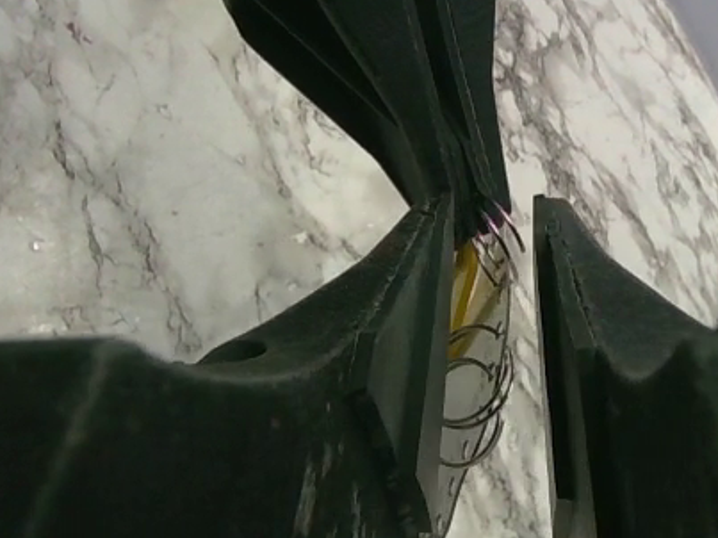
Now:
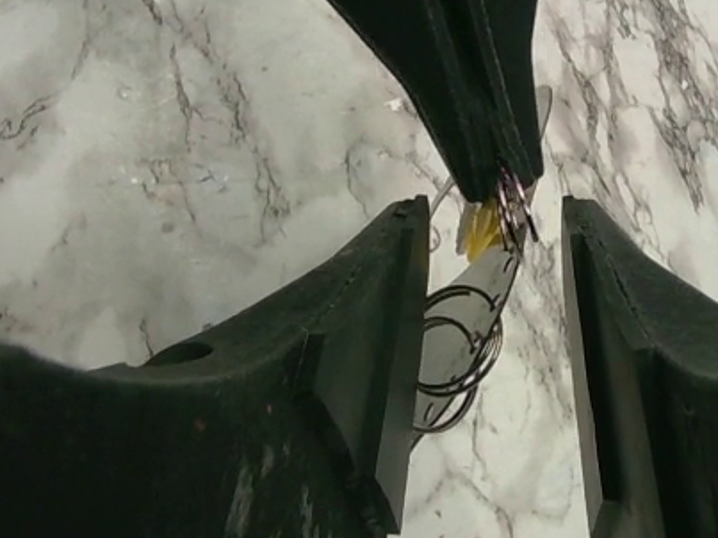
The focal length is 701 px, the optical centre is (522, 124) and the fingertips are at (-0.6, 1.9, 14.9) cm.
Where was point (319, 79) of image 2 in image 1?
[228, 219]
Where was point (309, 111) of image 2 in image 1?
[218, 249]
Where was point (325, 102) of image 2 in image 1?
[234, 240]
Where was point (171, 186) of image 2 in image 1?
[83, 330]
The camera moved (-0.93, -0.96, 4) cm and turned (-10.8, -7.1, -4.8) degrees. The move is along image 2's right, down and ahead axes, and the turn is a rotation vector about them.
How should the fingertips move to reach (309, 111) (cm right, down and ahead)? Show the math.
Same point in image 1: (218, 249)
Lens distortion: small, but the shift is too small to rely on once the turn is undone
Depth ~ 31.8 cm
Right of the camera = (x - centre x) * depth / focal length = (309 - 522) * 31.8 / 701 = -9.7 cm
Down from the camera = (y - centre y) * depth / focal length = (111 - 124) * 31.8 / 701 = -0.6 cm
From the fingertips = (right, down, depth) - fingertips = (-9.7, -0.6, 31.8) - (-0.6, 1.9, 14.9) = (-9.1, -2.5, 16.9) cm
Between the fingers? no
